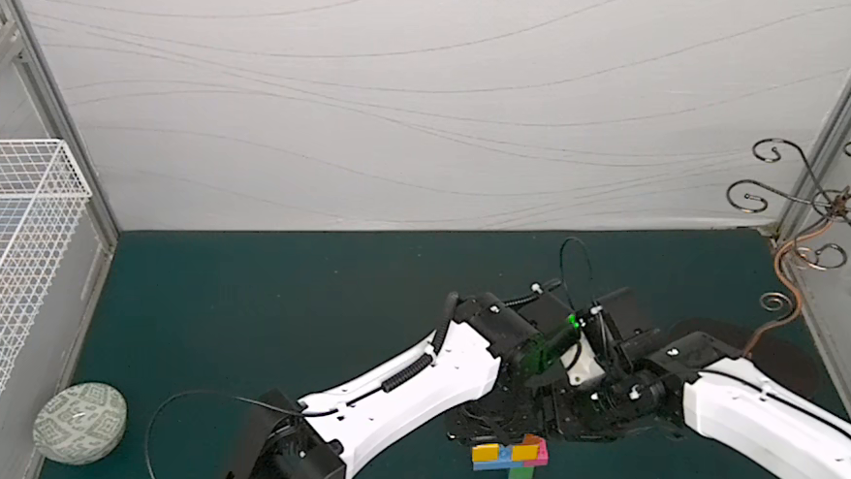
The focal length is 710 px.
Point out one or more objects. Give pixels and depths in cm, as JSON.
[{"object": "green patterned round bowl", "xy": [76, 424], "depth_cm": 97.8}, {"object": "copper curled hook stand", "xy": [828, 209], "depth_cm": 82.4}]
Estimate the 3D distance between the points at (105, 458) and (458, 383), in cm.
57.7
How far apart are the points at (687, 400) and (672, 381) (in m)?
0.021
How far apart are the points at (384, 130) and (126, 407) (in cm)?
55.7
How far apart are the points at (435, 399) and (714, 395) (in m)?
0.236
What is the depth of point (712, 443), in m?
0.608
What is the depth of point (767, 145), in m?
0.890
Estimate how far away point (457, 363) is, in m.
0.604
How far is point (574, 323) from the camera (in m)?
0.739
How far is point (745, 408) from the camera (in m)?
0.569
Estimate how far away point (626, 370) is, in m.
0.664
